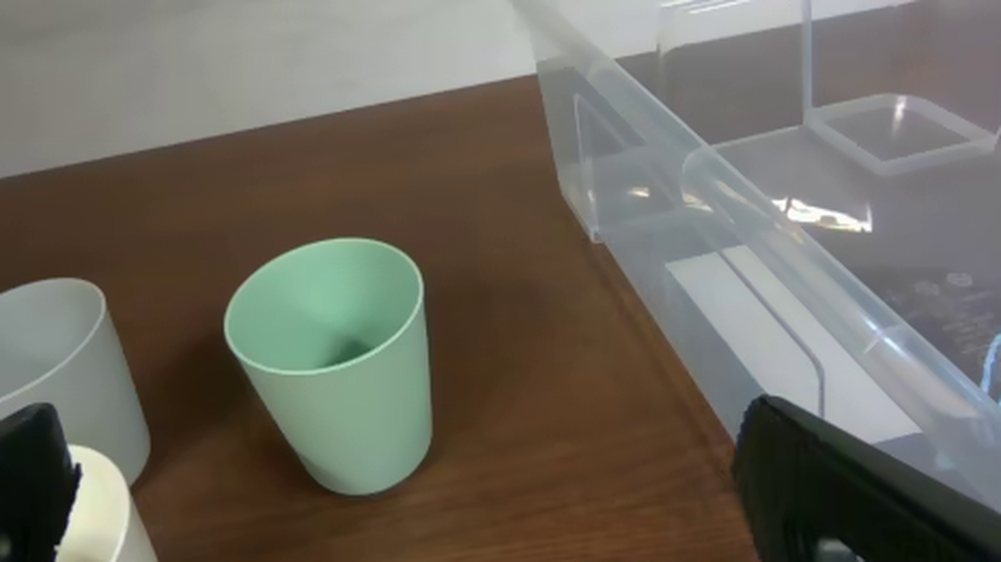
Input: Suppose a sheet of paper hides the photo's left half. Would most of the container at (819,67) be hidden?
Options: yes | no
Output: no
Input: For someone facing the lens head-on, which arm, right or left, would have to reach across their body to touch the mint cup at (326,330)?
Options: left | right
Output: left
